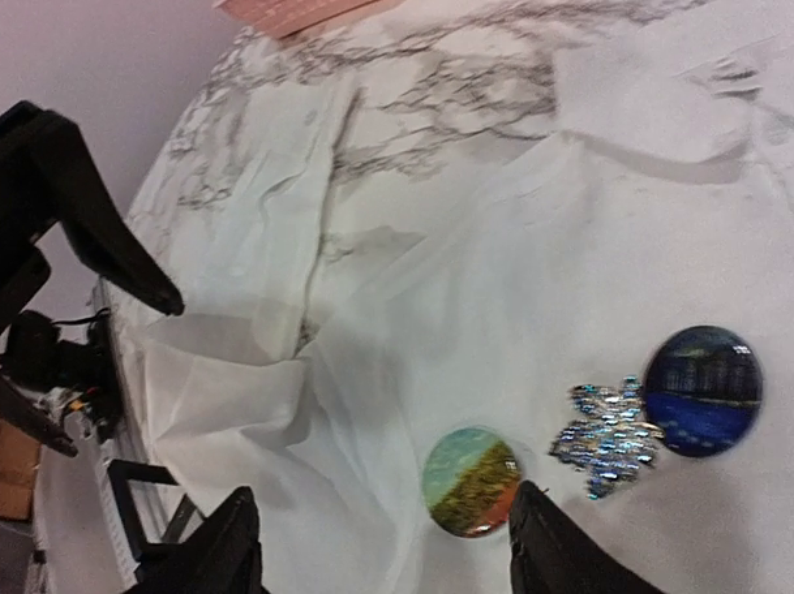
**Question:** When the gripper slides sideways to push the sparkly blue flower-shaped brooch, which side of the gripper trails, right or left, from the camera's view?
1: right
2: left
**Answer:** 2: left

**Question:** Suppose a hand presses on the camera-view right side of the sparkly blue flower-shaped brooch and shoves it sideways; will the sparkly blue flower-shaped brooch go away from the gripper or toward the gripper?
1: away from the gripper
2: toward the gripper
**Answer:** 2: toward the gripper

